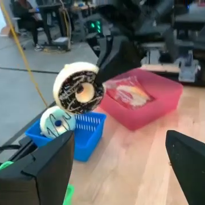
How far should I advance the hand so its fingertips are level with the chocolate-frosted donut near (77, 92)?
Approximately 17.9 centimetres.

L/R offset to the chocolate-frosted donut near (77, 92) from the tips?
Something like 5.0 centimetres left.

